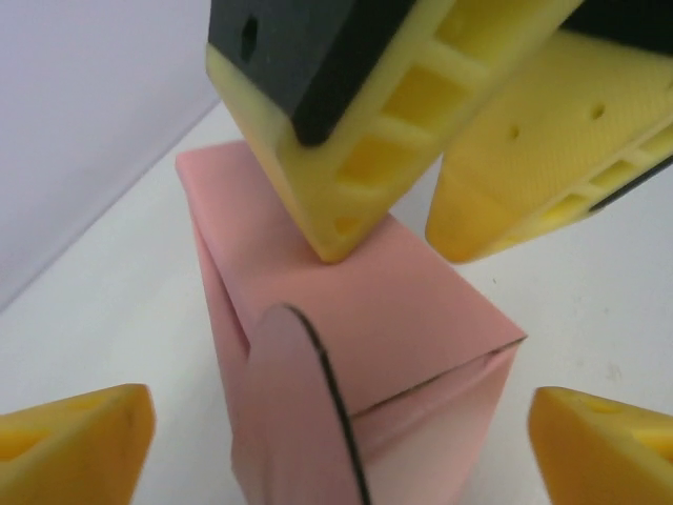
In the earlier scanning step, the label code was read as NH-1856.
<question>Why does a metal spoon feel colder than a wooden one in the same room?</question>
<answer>Metal conducts heat away from your hand faster than wood does.</answer>
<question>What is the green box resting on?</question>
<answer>The box is pink, not green, and it rests on a pale surface.</answer>
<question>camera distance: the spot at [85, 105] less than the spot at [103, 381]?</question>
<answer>No.</answer>
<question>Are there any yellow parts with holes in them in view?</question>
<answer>Yes, there are.</answer>
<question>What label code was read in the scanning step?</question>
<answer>The label code read in the scanning step was NH-1856.</answer>
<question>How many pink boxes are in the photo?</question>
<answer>One</answer>
